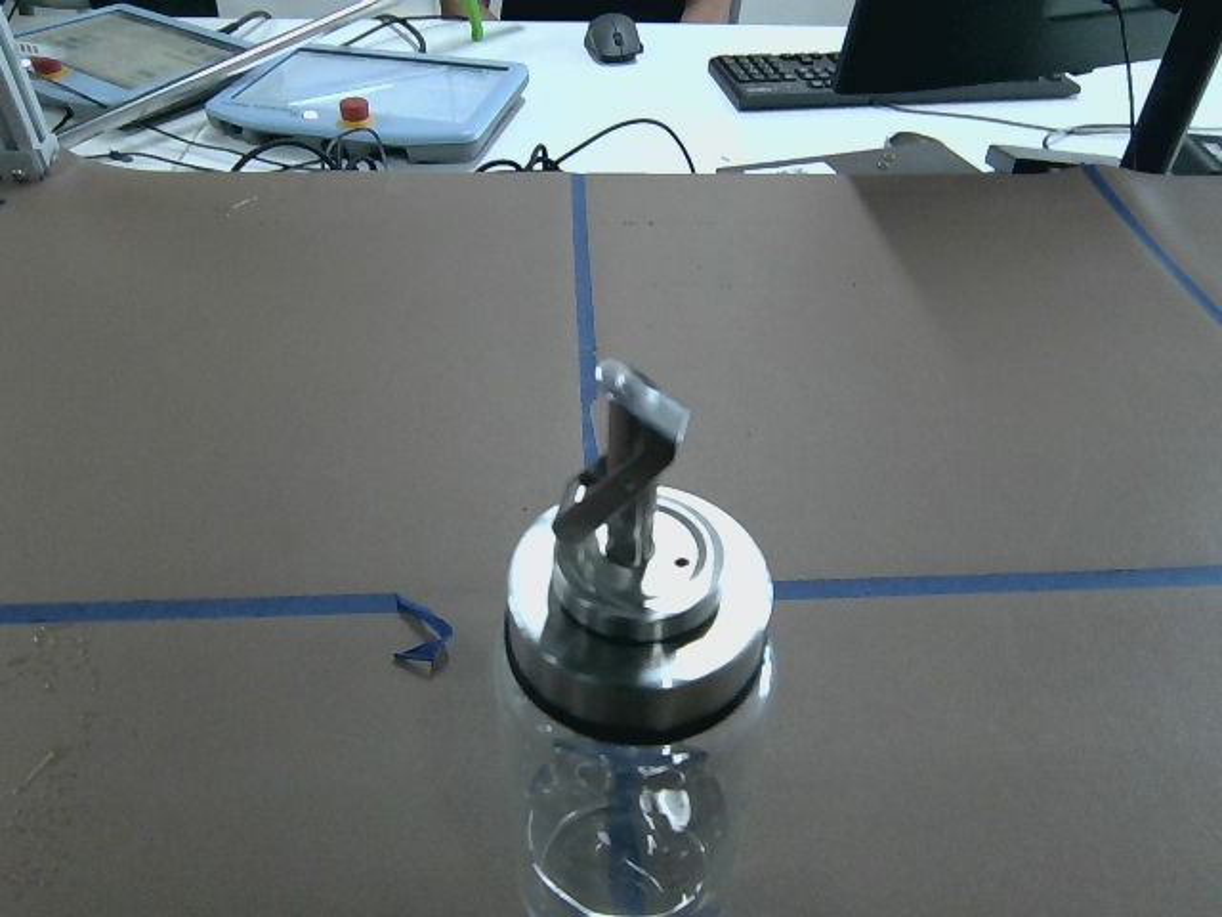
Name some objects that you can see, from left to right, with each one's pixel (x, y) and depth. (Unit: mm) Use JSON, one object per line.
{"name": "red push button", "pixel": [46, 67], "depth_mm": 941}
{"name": "red push button", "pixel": [354, 109], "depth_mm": 865}
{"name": "black cable", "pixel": [539, 161], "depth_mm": 737}
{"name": "black computer mouse", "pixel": [610, 37], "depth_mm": 1128}
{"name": "glass oil dispenser bottle", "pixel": [636, 660], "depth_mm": 159}
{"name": "black keyboard", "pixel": [751, 81], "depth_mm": 1050}

